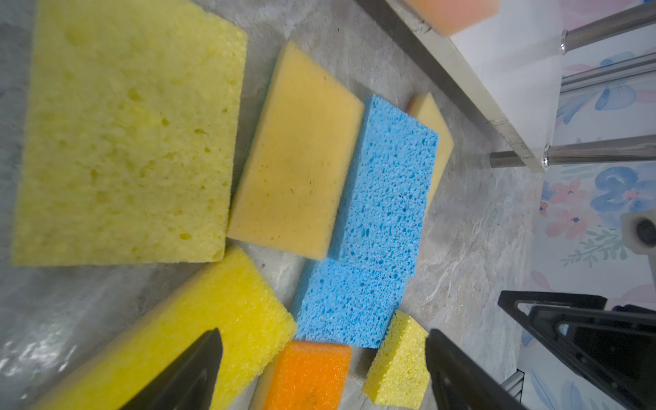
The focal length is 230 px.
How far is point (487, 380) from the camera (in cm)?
6.6
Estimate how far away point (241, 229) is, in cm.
12.9
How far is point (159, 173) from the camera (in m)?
0.11
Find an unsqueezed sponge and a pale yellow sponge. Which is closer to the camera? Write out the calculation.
Unsqueezed sponge: at (347, 299), depth ≈ 19.3 cm
Pale yellow sponge: at (285, 202), depth ≈ 14.3 cm
Compare the depths: 14.3 < 19.3
Closer: pale yellow sponge
